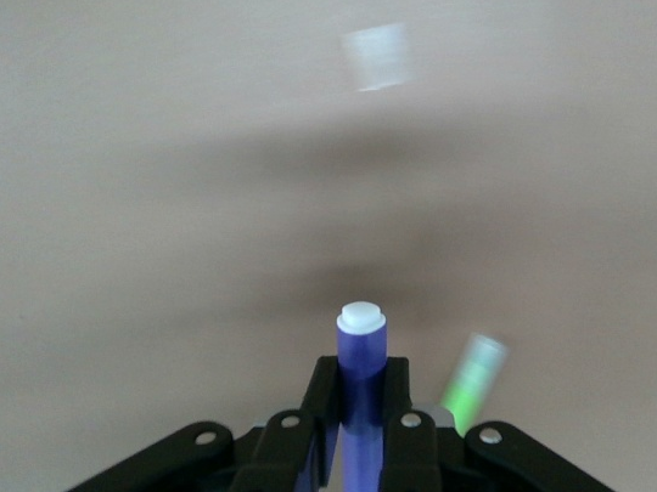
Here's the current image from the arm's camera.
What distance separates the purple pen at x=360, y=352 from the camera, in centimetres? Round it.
Roughly 15 cm.

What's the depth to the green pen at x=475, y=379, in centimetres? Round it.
Roughly 29 cm.

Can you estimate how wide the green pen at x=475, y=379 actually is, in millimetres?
Roughly 25 mm.

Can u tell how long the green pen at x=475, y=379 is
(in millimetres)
Roughly 58 mm.

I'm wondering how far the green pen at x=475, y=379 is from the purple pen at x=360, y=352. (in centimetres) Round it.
Roughly 17 cm.

